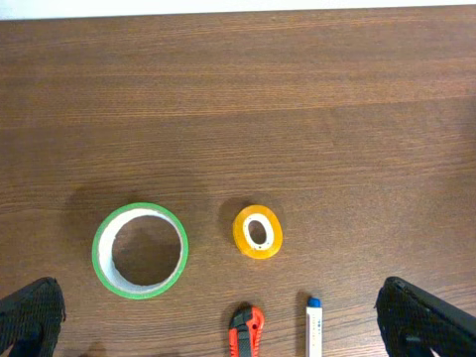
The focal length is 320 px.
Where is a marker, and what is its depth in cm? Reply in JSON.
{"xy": [314, 305], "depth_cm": 34.0}
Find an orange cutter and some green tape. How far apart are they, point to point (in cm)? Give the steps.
Orange cutter: at (248, 320), depth ≈ 33.4 cm
Green tape: at (134, 211), depth ≈ 32.1 cm
Gap across the image ≈ 16.2 cm
Depth gap = 33.4 - 32.1 = 1.3 cm
Distance = √(gap across the image² + depth gap²) = √(16.2² + 1.3²) = 16.3 cm
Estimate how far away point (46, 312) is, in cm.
8.7
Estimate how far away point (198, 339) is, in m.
0.336
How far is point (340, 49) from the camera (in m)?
0.434
